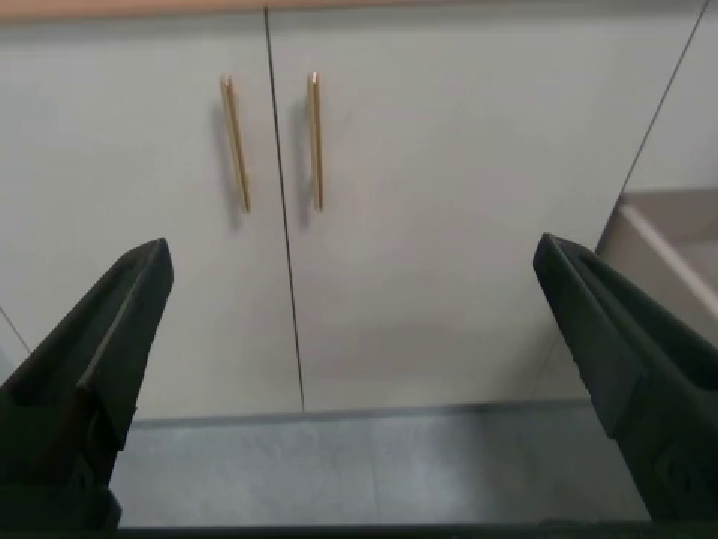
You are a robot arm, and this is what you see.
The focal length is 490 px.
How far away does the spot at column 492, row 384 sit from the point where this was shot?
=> about 84.7 cm
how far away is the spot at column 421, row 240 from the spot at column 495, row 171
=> about 11.9 cm
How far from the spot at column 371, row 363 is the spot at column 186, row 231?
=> about 36.3 cm
